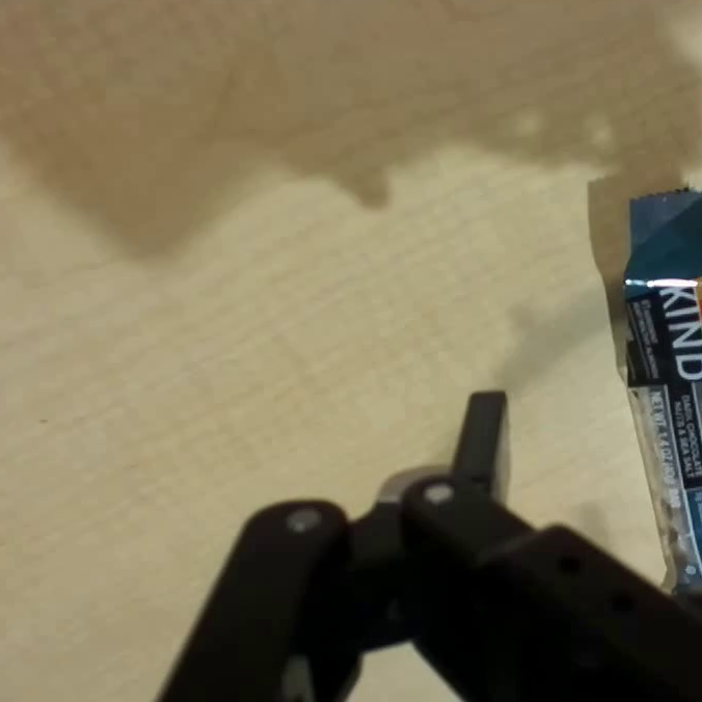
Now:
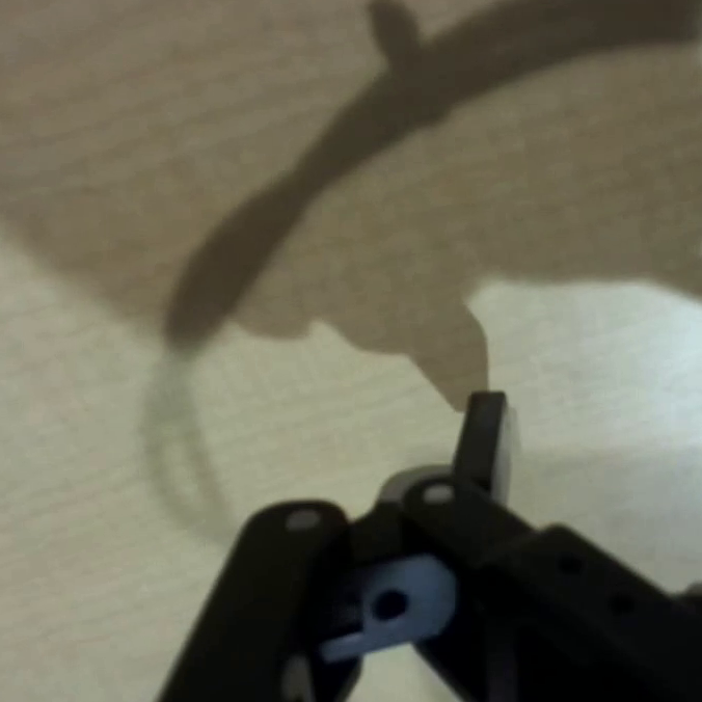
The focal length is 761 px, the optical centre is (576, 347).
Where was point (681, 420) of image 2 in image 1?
[593, 438]
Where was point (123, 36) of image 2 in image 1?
[241, 276]
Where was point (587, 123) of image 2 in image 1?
[494, 274]
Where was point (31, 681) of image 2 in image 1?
hidden
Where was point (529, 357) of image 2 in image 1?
hidden
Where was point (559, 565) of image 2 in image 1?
on the gripper
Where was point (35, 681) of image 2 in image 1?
hidden
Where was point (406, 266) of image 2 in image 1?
[408, 372]
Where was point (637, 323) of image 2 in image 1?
[550, 382]
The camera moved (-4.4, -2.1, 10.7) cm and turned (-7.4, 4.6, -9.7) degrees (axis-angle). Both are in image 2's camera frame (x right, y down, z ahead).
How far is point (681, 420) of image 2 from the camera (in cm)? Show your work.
Match in image 1: (593, 438)
Lens distortion: small
Without the rotation = (593, 438) rotated by (7.4, -4.6, 9.7) degrees = (525, 336)
Parallax in x = 525 - 681 = -156 px
Pixels from centre = 525 - 576 = -51 px
Depth = (focal length · move right - pixels from centre · move ahead) / parallax = (761 · (-4.4) - (-51) · 10.7) / (-156) = (-3348.4 - (-545.7)) / (-156) = -2802.7 / (-156) = 18.0 cm
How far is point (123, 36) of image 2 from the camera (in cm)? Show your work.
Match in image 1: (241, 276)
Lens distortion: small
Without the rotation = (241, 276) rotated by (7.4, -4.6, 9.7) degrees = (182, 105)
Parallax in y = 105 - 36 = 69 px
Pixels from centre = 105 - 347 = -242 px
Depth = (focal length · move down - pixels from centre · move ahead) / parallax = (761 · (-2.1) - (-242) · 10.7) / 69 = (-1598.1 - (-2589.4)) / 69 = 991.3 / 69 = 14.4 cm
